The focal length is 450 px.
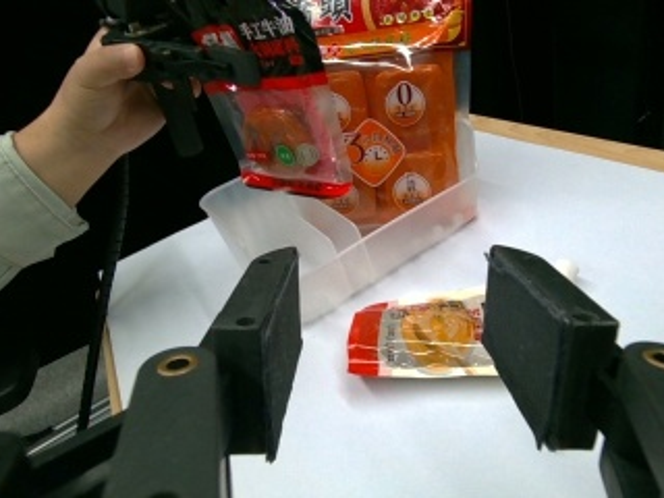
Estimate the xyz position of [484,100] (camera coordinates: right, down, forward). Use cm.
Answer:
(51.8, -50.3, 150.0)

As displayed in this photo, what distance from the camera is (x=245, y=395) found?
0.242ft

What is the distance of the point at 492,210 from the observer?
435 millimetres

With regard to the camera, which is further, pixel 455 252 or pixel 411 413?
pixel 455 252

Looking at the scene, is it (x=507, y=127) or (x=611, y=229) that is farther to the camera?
(x=507, y=127)

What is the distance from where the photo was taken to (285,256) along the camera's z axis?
3.92 inches

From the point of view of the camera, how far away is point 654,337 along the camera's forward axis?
0.881 ft

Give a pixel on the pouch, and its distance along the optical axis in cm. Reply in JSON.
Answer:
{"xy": [426, 339], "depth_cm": 29.4}

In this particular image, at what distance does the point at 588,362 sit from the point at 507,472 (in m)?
0.197

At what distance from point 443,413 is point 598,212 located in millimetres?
243

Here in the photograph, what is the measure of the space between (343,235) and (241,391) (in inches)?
12.47

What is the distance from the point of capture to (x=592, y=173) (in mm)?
439

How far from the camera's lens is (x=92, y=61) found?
0.338 metres

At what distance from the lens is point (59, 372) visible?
1.568 metres

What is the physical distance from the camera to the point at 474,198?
412mm

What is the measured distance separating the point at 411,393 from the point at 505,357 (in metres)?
0.211

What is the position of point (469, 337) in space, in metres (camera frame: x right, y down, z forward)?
(0.089, 0.057, 0.287)

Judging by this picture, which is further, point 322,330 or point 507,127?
point 507,127
